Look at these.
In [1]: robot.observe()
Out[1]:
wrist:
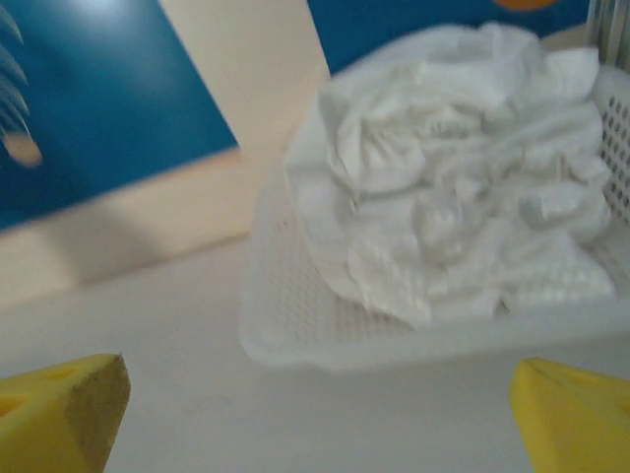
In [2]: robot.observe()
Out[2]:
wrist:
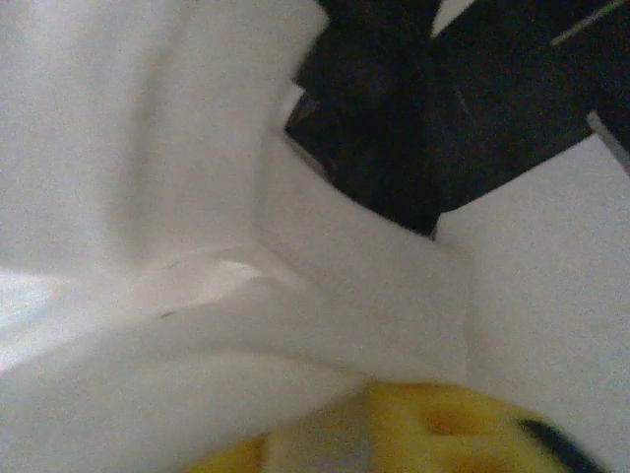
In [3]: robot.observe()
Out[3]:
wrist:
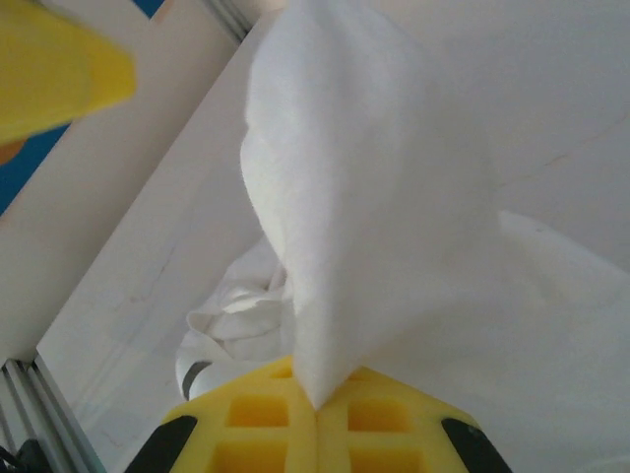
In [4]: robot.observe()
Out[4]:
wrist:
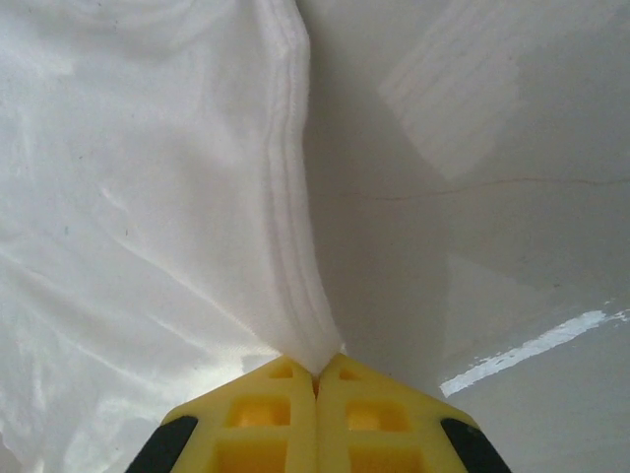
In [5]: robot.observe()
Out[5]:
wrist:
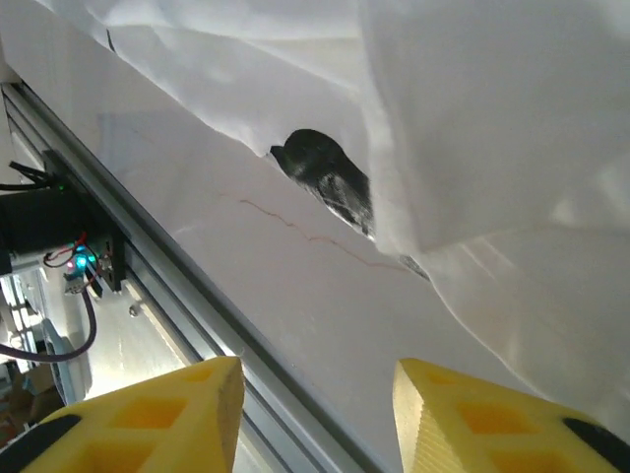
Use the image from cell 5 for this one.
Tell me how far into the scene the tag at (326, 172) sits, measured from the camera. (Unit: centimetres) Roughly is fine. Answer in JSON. {"estimate_cm": 14}
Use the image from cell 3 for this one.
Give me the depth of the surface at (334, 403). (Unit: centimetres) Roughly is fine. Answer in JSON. {"estimate_cm": 7}
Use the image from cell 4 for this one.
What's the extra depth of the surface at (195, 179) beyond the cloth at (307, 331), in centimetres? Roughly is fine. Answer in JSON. {"estimate_cm": 7}
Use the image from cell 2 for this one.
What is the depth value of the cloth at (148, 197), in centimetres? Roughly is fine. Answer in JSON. {"estimate_cm": 10}
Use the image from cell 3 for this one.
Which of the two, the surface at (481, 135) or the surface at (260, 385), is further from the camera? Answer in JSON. {"estimate": "surface at (481, 135)"}
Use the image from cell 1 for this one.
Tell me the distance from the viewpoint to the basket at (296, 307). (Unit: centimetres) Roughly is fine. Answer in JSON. {"estimate_cm": 34}
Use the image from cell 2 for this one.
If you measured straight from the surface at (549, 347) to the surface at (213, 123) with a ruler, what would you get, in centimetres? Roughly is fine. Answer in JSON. {"estimate_cm": 9}
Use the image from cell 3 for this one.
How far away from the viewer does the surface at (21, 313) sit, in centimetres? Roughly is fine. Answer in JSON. {"estimate_cm": 61}
